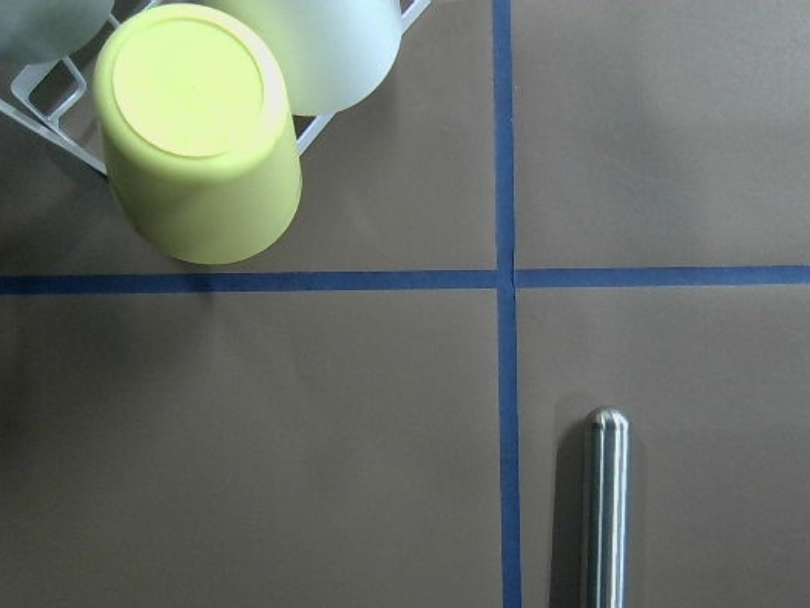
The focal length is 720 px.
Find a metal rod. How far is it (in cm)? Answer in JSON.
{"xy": [607, 443], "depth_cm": 36.0}
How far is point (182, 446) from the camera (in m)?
0.370
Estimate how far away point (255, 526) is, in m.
0.371
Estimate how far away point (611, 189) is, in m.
0.377
